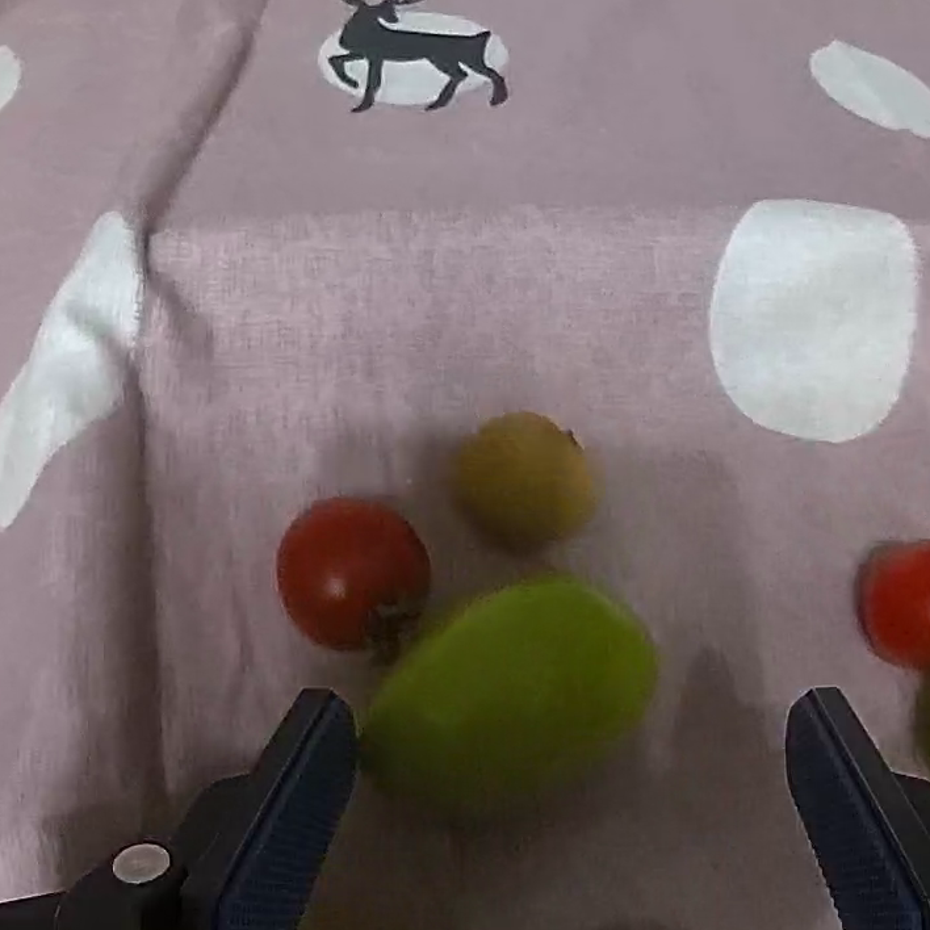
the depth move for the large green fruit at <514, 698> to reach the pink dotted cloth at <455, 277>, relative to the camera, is farther
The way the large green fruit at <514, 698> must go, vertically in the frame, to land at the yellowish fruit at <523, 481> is up.
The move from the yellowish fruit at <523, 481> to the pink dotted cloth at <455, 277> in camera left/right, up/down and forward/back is 17 millimetres to the left, 45 millimetres up and 20 millimetres forward.
